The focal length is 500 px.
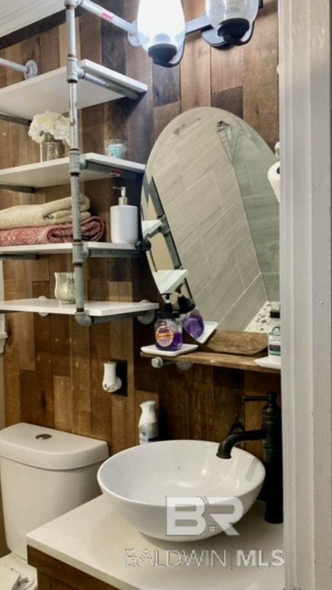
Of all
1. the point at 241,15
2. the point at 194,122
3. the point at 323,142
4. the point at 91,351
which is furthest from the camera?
the point at 91,351

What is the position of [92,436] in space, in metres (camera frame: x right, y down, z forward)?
(-0.26, 0.50, 1.75)

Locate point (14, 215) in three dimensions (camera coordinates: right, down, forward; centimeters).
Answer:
(-49, -25, 161)

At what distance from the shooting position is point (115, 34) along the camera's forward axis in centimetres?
160

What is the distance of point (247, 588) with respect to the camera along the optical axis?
103 centimetres

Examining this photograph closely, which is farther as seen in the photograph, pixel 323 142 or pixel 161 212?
pixel 161 212

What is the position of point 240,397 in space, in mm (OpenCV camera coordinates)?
(211, 289, 1405)

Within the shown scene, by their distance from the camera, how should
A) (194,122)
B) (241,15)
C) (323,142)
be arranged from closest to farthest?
1. (323,142)
2. (241,15)
3. (194,122)

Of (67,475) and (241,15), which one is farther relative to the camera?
(67,475)

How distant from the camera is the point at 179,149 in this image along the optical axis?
4.86 feet

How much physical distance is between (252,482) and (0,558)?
1.08 meters

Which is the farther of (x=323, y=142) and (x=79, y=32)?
(x=79, y=32)

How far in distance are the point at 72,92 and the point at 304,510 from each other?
1.17 m

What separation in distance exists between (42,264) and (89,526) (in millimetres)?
970

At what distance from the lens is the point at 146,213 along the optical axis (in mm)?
1558

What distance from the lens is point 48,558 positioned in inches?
47.0

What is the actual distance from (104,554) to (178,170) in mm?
1040

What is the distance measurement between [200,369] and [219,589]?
1.96 feet

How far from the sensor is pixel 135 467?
1354 mm

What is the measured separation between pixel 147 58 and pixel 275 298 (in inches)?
33.0

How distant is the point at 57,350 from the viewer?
6.07ft

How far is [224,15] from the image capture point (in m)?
1.24

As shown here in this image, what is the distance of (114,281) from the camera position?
1670mm
